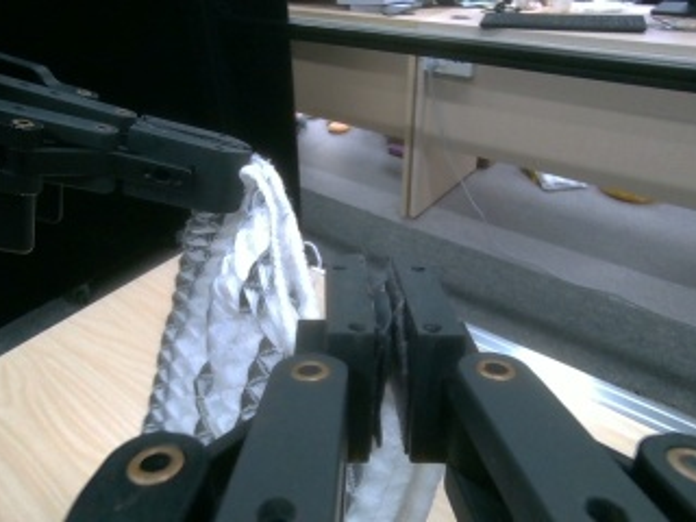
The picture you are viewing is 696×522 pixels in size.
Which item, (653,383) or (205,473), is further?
(653,383)

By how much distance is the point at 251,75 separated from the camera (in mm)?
1344

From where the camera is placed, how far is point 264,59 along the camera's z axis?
1298 millimetres

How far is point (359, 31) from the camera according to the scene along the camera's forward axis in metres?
1.134

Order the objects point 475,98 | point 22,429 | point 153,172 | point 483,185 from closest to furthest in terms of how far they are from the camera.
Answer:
1. point 153,172
2. point 22,429
3. point 475,98
4. point 483,185

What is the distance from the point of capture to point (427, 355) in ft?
0.250

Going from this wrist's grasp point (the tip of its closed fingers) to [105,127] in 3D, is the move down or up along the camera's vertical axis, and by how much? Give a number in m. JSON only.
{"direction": "up", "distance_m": 0.050}

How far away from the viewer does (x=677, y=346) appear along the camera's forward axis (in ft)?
4.405

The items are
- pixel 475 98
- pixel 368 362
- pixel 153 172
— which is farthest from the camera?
pixel 475 98

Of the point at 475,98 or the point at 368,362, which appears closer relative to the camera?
the point at 368,362

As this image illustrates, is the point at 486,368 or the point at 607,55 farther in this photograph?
the point at 607,55

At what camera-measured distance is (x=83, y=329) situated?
1.807 ft

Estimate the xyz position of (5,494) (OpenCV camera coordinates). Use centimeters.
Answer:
(-29.4, 20.1, 39.2)

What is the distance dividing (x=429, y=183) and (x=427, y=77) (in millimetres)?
433

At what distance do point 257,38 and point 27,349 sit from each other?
3.381ft

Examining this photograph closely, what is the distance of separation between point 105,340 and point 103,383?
0.066 meters

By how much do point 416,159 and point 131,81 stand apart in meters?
0.964

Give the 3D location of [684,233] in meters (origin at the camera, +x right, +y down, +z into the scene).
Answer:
(1.237, -0.100, 1.780)

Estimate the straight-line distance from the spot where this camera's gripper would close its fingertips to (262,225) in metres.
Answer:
0.064

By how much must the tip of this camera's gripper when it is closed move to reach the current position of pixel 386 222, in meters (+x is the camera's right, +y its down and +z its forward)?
(0.142, -0.155, 1.741)

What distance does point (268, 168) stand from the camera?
17.3 cm

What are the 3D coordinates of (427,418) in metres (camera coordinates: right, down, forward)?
(0.013, 0.026, 0.079)

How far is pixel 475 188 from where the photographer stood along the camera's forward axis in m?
2.057

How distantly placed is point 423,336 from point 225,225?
0.118 m

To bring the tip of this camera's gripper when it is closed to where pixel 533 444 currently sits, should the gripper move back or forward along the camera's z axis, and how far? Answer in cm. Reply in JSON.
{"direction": "back", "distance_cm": 5.6}

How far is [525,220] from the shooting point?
185.8 cm

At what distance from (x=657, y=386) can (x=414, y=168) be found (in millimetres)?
993
